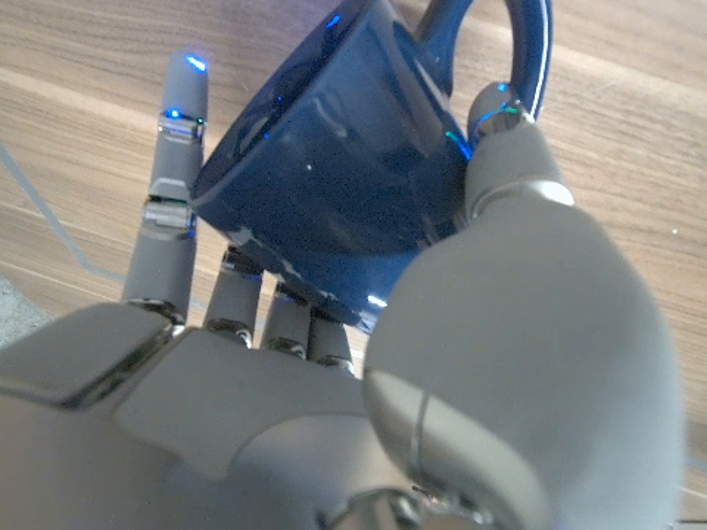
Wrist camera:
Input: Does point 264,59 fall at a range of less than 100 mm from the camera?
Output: No.
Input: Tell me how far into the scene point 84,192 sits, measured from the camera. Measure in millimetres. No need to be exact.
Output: 324 mm.
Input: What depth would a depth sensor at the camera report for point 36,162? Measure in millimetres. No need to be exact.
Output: 308 mm.
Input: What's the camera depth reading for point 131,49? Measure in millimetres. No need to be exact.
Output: 205 mm.
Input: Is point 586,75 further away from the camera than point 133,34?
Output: No.
